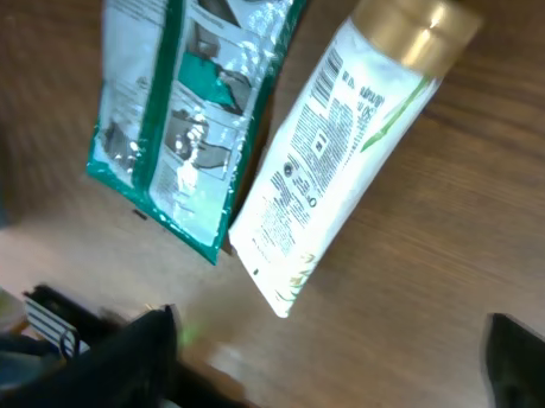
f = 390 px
Question: Which word wrongly describes where the cream tube is relative to the teal packet located at <197, 33>, right or left?
1: right
2: left
Answer: 2

Question: Is the pixel column number of the cream tube lower than that of the image's centre column?
1: no
2: yes
Answer: 1

Question: Suppose a grasp at the current spot misses the teal packet located at <197, 33>. Seen from the camera, which side of the teal packet located at <197, 33> did the empty grasp land on, right or left?
1: left
2: right
Answer: 2

Question: Would a camera move just long enough to touch the cream tube be too short to touch the teal packet located at <197, 33>?
1: yes
2: no
Answer: 1

